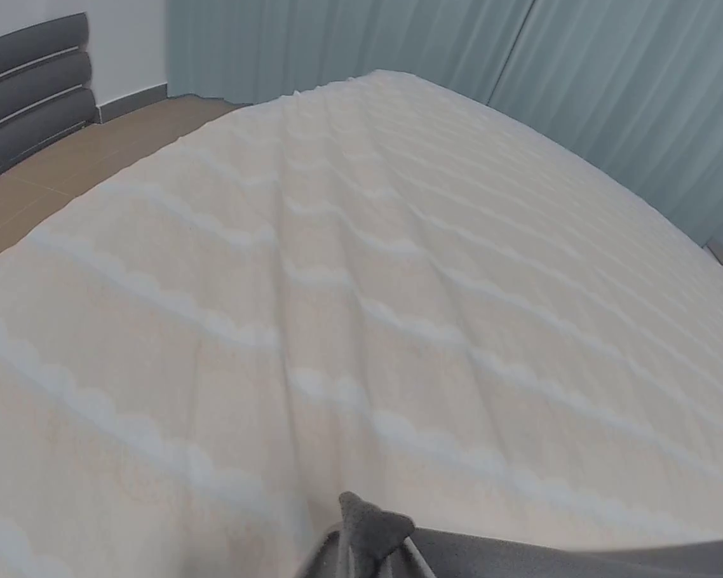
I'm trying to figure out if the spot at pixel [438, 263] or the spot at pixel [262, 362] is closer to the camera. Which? spot at pixel [262, 362]
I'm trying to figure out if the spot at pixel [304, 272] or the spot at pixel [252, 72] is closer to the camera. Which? spot at pixel [304, 272]
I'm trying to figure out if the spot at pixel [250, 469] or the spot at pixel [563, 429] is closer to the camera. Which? spot at pixel [250, 469]
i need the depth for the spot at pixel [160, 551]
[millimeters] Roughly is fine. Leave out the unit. 93
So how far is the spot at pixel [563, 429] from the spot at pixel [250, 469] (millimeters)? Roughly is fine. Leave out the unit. 198
